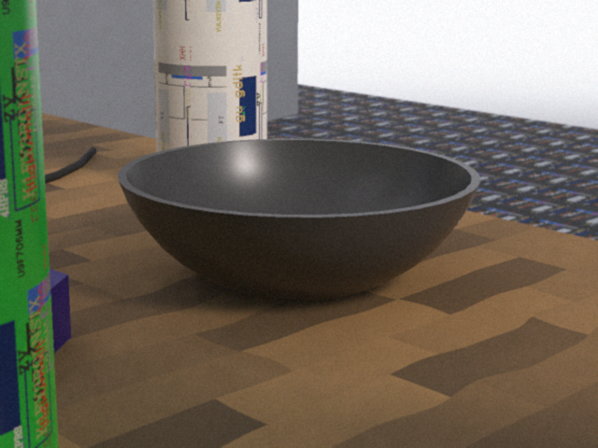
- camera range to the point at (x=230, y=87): 50.9cm
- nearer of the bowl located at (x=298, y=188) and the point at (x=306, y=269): the point at (x=306, y=269)
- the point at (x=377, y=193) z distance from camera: 43.9cm
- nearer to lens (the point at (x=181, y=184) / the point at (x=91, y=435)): the point at (x=91, y=435)
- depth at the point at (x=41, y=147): 22.8cm
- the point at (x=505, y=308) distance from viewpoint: 37.2cm
